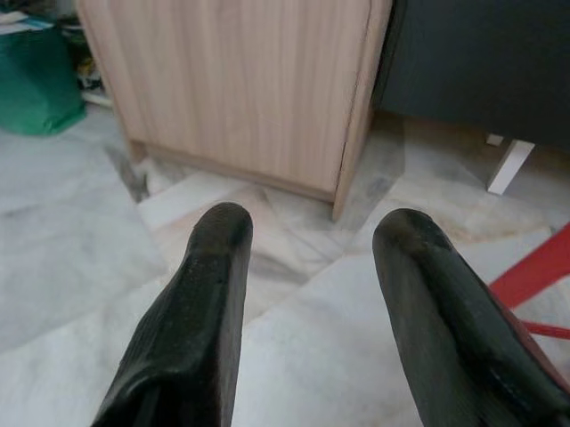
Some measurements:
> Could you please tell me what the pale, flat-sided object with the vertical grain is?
It is a piece of light wood-look furniture, apparently a cabinet.
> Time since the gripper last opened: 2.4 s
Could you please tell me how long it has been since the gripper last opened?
2.4 seconds
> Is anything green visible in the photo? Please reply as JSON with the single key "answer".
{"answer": "yes"}
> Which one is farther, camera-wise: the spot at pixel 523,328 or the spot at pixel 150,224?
the spot at pixel 150,224
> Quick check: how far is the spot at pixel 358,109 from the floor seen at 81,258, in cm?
about 65.4 cm
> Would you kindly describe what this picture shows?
Two dark gripper fingers reach out over a pale marble-like floor, with a light wood-look piece of furniture, a dark one with a white leg, a green object and some red bars around them.
